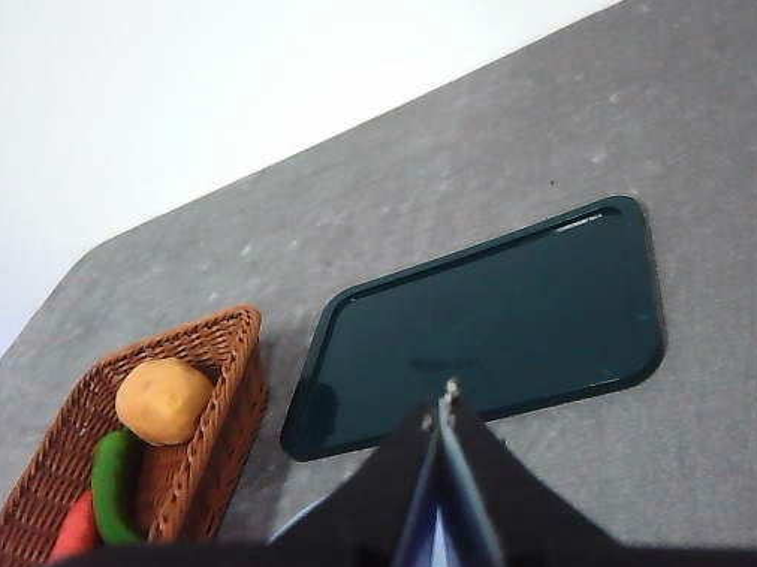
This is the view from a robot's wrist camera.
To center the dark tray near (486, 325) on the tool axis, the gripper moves 3.1 cm to the right and 11.6 cm down.
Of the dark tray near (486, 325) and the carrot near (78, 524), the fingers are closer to the dark tray.
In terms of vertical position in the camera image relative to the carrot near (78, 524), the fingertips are further up.
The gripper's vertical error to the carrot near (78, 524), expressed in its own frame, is 25.2 cm down.
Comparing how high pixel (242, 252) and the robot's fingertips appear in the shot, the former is higher.
